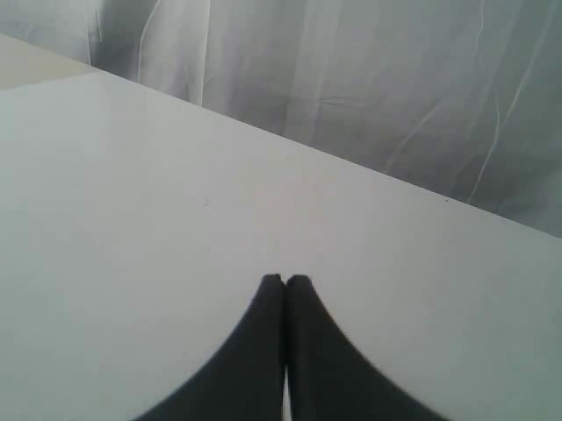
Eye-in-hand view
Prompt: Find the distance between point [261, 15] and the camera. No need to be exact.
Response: 758 mm

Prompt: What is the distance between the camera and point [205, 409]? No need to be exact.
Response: 61 mm

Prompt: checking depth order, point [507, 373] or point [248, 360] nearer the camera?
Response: point [248, 360]

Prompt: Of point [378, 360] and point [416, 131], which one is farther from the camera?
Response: point [416, 131]

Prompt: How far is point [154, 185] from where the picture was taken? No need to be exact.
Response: 513 mm

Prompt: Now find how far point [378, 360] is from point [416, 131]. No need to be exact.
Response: 481 mm

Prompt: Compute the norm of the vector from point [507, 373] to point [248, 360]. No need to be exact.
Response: 395 mm

